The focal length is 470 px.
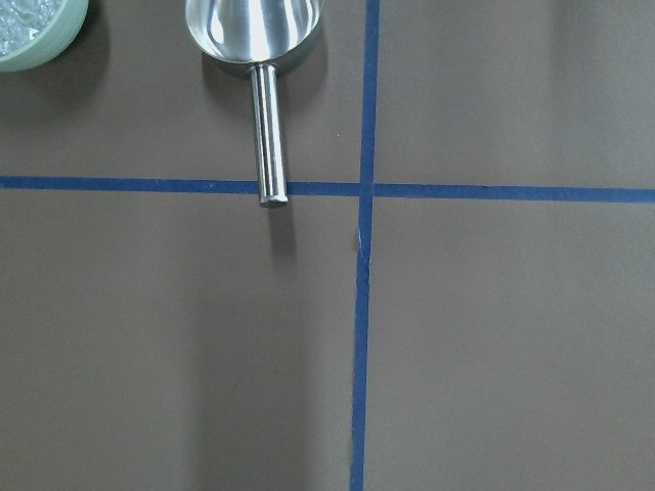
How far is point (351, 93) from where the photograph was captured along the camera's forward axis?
35.8 cm

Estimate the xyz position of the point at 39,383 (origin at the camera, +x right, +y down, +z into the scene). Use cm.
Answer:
(-22.4, 10.8, 36.5)

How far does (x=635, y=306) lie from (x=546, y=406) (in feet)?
0.317

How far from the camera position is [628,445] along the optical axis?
337 millimetres

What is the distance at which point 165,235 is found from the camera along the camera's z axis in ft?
1.192

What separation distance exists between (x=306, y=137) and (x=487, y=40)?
6.03 inches

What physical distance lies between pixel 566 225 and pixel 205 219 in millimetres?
268

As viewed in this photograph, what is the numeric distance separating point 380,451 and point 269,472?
0.274ft

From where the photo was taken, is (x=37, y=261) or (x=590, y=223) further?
(x=37, y=261)

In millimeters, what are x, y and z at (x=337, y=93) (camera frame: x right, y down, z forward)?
(6, -114, 358)

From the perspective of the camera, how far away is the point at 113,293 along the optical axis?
364mm

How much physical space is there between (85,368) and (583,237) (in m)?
0.386

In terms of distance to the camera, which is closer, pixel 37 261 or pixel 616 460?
pixel 616 460

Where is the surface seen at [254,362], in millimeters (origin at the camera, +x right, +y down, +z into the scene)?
(-56, 89, 356)

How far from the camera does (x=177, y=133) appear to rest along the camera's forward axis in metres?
0.365

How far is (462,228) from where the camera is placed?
0.349 m

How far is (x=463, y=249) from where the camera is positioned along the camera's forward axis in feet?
1.145

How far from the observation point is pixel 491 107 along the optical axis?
13.82 inches

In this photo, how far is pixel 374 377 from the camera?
13.77 inches

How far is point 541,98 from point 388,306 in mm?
191
